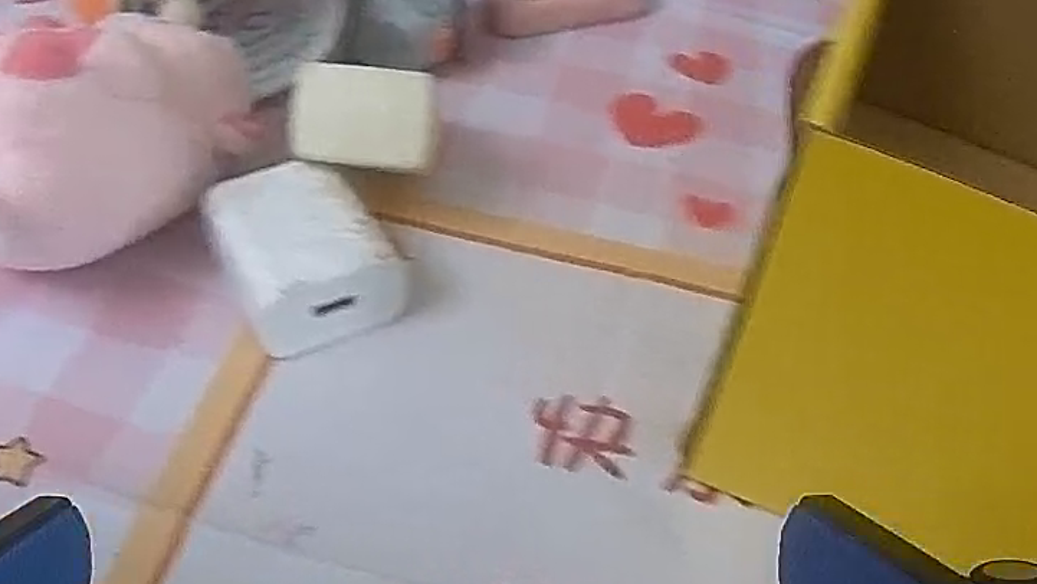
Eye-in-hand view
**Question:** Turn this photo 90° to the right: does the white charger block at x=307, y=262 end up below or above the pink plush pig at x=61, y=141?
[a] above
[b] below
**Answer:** b

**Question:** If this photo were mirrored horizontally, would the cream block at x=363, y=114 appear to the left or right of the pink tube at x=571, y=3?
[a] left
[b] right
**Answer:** b

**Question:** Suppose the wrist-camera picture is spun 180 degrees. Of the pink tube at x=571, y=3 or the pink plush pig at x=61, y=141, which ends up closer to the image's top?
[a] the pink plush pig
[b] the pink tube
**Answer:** a

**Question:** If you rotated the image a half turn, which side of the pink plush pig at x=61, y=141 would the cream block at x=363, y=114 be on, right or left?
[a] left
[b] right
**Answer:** a

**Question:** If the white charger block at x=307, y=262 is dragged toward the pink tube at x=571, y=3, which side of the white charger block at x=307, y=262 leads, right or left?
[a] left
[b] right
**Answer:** b

